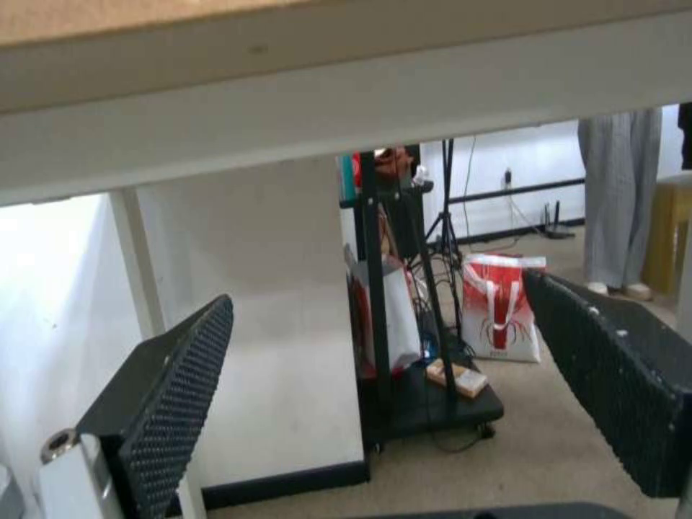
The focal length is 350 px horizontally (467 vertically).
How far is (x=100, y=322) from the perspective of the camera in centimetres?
84.3

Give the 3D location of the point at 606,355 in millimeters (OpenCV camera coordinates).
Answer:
(60, 16, 82)

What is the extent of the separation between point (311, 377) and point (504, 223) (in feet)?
8.482

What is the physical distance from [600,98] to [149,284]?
2.581 feet

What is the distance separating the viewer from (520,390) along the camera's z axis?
120.8cm

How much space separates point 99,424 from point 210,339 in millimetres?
32

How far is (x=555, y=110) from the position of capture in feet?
0.787

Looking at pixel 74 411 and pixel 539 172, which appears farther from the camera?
pixel 539 172

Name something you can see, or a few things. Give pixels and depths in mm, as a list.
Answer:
- smaller red-printed bag (505, 311): 1307 mm

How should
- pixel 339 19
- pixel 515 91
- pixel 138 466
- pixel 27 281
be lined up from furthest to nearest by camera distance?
pixel 27 281
pixel 515 91
pixel 339 19
pixel 138 466

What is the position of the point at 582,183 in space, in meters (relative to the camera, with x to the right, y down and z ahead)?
(1.856, -0.497, 2.777)

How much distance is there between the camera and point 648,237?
1702mm

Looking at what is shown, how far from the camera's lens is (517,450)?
97.6 centimetres

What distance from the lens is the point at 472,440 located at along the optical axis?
1.035 meters

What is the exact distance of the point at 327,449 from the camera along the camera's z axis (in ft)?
3.070

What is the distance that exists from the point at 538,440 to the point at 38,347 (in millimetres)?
1324

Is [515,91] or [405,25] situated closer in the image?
[405,25]

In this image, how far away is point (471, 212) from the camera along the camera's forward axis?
2.968 meters
